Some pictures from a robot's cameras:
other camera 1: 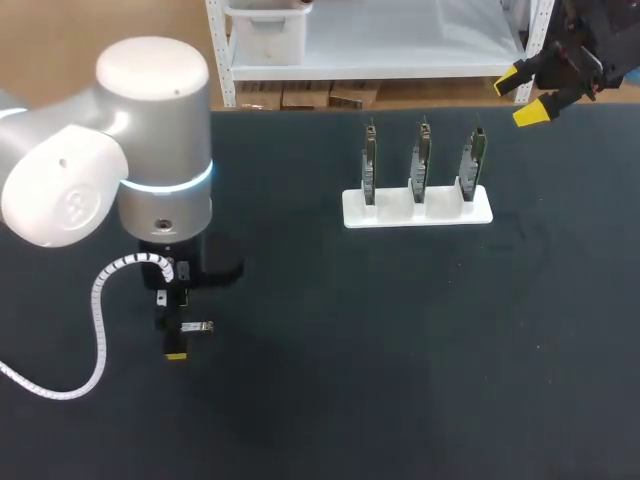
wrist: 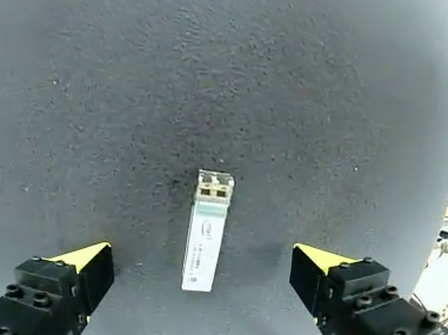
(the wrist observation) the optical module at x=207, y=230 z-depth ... 10 centimeters
